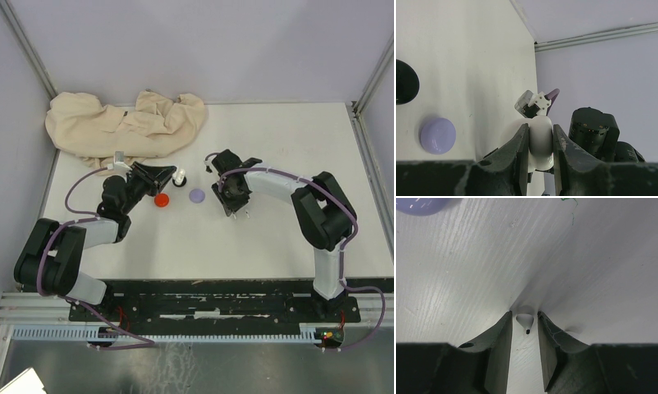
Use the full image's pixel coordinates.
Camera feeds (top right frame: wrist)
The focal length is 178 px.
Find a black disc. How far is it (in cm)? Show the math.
Location: (403, 87)
Edge pixels: (407, 65), (407, 102)
Size in the image = 102 - 65 = 37 px
True size: about 4.2 cm
Depth = focal length * true size / size in the image = 178 * 4.2 / 37 = 20.2 cm
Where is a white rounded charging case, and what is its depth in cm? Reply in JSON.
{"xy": [541, 141], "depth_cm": 13.8}
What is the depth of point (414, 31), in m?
0.226
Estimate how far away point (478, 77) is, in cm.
35.8
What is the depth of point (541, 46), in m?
0.897
